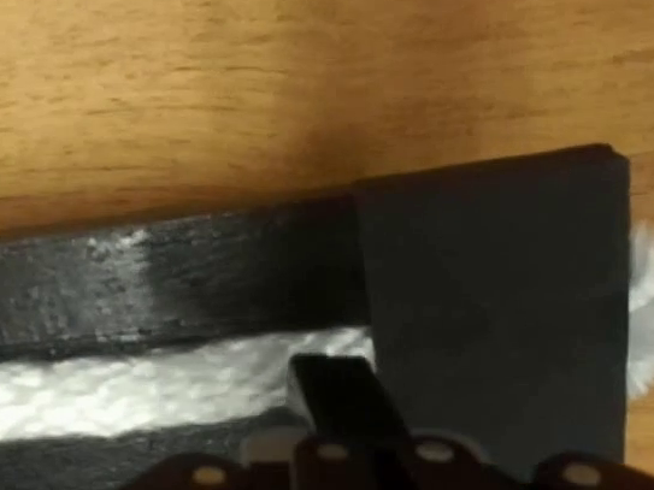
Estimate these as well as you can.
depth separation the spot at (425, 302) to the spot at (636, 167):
53 mm
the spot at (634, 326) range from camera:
184 mm
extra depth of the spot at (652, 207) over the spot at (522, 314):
53 mm
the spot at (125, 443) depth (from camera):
179 mm
